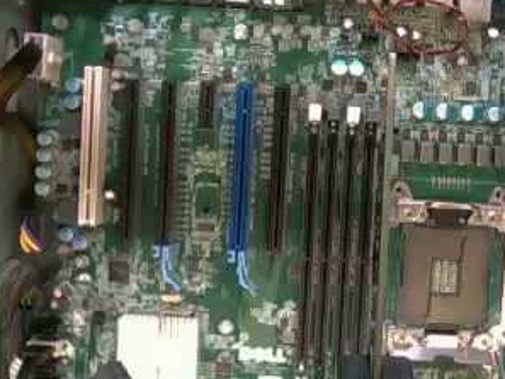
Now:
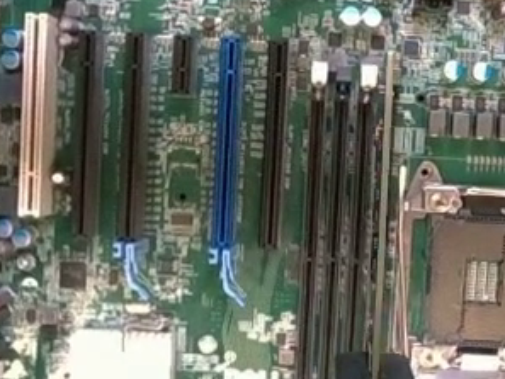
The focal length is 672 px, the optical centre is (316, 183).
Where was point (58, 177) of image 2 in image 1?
[110, 194]
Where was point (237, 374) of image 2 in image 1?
[249, 351]
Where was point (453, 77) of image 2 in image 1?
[420, 114]
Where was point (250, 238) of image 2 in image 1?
[260, 242]
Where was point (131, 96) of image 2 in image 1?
[166, 130]
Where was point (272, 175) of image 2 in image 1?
[278, 193]
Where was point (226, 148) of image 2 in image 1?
[242, 171]
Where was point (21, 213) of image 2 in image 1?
[80, 222]
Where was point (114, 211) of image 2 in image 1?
[154, 221]
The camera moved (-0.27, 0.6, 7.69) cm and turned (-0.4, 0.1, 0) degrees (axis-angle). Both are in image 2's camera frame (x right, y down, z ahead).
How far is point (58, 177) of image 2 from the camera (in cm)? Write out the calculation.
Match in image 1: (110, 194)
Lens distortion: small
With the camera's turn undone = (110, 194) rotated by (0.4, -0.1, 0) degrees = (109, 189)
Disparity in x = 109 - 58 = 51 px
Pixels from centre = 109 - 316 = -207 px
Depth = (focal length × move right - pixels from centre × move ahead) / disparity = (672 × (-0.27) - (-207) × 7.69) / 51 = (-181.44 - (-1591.83)) / 51 = 1410.39 / 51 = 27.7 cm
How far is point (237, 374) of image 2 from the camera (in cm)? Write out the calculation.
Match in image 1: (249, 351)
Lens distortion: small
With the camera's turn undone = (249, 351) rotated by (0.4, -0.1, 0) degrees = (248, 346)
Disparity in y = 346 - 374 = -28 px
Pixels from centre = 346 - 183 = 163 px
Depth = (focal length × move down - pixels from centre × move ahead) / disparity = (672 × 0.6 - 163 × 7.69) / (-28) = (403.2 - 1253.47) / (-28) = -850.27 / (-28) = 30.4 cm
